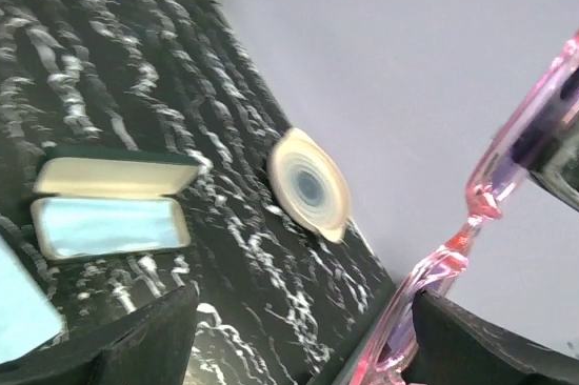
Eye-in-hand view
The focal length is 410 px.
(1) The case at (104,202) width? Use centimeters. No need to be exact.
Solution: 11 centimeters
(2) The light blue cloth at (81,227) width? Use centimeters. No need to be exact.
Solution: 6 centimeters
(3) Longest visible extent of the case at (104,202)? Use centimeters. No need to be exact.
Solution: Around 16 centimeters, longest side.
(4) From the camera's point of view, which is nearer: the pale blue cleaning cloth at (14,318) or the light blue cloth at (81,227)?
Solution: The pale blue cleaning cloth is closer to the camera.
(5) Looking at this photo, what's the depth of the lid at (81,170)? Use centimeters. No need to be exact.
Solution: Approximately 40 centimeters.
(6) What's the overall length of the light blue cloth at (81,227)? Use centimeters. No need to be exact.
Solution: Somewhere around 14 centimeters.
